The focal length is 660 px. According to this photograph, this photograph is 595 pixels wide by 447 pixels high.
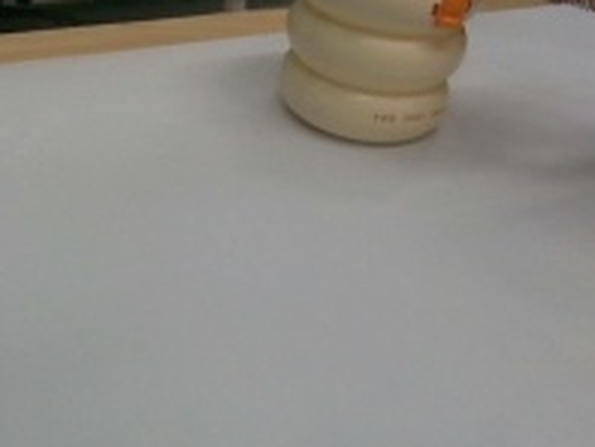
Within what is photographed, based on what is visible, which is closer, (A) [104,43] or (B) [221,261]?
(B) [221,261]

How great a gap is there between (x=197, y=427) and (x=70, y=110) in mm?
225

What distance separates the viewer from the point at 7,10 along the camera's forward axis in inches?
78.42

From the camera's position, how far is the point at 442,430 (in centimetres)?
23.0

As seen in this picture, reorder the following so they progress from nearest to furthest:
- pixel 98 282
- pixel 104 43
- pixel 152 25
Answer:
pixel 98 282 < pixel 104 43 < pixel 152 25

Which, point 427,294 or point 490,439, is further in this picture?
point 427,294

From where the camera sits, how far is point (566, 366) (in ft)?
0.88

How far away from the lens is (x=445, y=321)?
0.907 ft

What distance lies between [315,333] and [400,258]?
0.07 meters

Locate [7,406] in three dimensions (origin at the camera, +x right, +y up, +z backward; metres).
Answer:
(-0.095, -0.060, -0.206)

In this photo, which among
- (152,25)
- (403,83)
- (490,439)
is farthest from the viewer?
(152,25)

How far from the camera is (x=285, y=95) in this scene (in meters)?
0.39

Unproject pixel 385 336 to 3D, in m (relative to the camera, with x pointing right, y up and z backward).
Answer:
(0.034, -0.045, -0.263)

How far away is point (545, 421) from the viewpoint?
9.54 inches

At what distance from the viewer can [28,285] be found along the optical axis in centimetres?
25.1

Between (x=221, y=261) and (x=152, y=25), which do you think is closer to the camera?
(x=221, y=261)

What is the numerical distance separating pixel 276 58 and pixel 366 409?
0.30m

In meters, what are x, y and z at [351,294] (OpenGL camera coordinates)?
(0.022, -0.030, -0.280)

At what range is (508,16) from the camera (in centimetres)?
62.2

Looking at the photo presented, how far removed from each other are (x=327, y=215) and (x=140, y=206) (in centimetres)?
9.0

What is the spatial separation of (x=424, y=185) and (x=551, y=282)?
0.08m

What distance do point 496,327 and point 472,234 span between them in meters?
0.07

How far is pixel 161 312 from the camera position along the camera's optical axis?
0.25 meters
